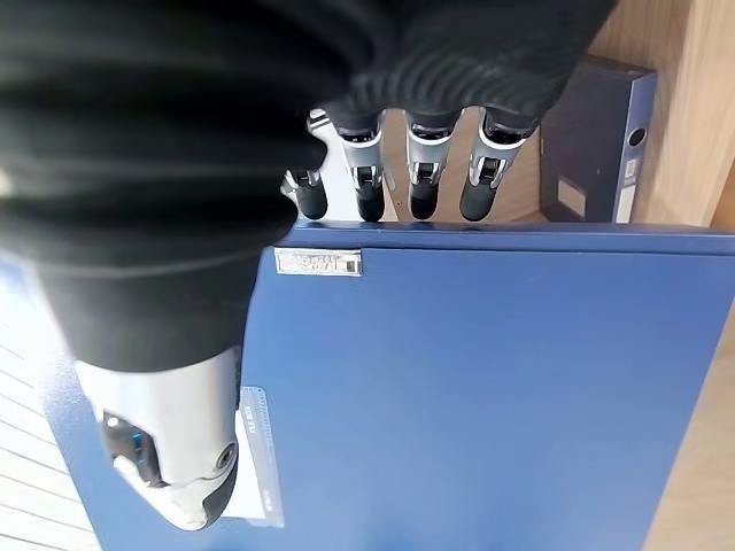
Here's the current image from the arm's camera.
* **the point at (134, 227) camera distance (metres):** 0.051
* **the point at (704, 116) depth value (metres):** 0.400
* **the point at (111, 412) distance from viewpoint (metres):** 0.066
* **the point at (403, 70) depth (from camera) (metres):** 0.066
* **closest between the point at (562, 510) and the point at (466, 28):** point at (466, 28)
